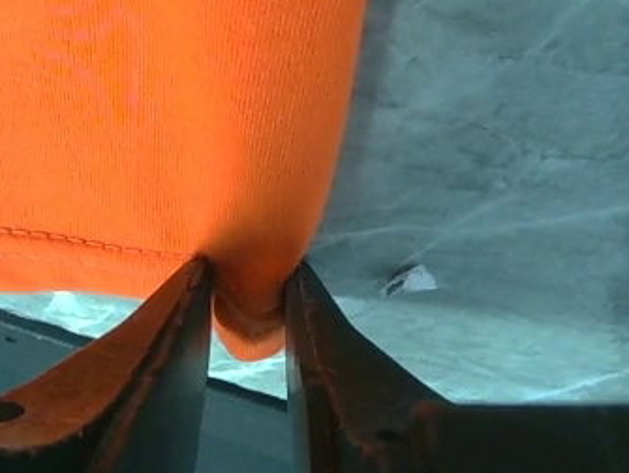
1. Checking: how far is the point at (611, 51) from my camera right now? Measure in inches. No need to be exact.
The point at (611, 51) sits about 4 inches away.
2. Please report the distance between the lens and the point at (415, 273). Measure in inches. No need to be exact.
It's about 6 inches away.
3. What distance is there between the point at (429, 196) and the point at (89, 259)? Measure in inches. No need to be exact.
Approximately 3 inches.
